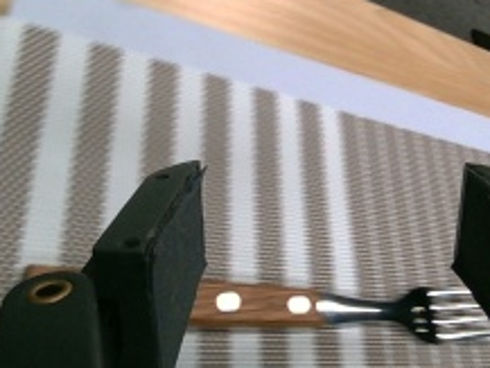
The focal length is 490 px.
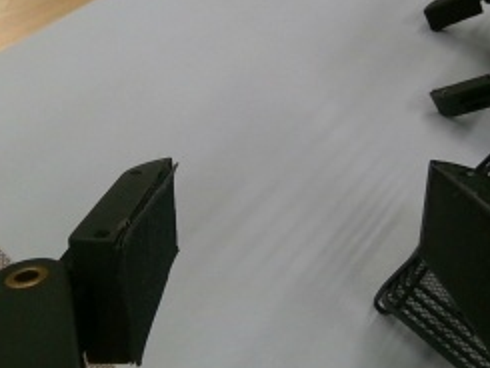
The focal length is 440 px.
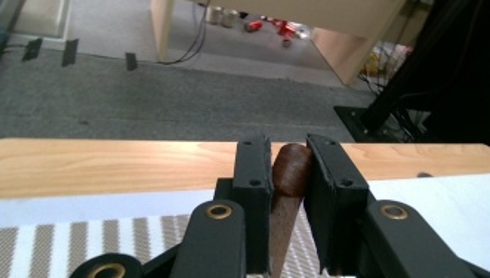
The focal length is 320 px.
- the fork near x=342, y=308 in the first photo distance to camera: 19 cm
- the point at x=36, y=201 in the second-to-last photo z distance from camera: 24 cm
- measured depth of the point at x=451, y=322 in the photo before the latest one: 22 cm
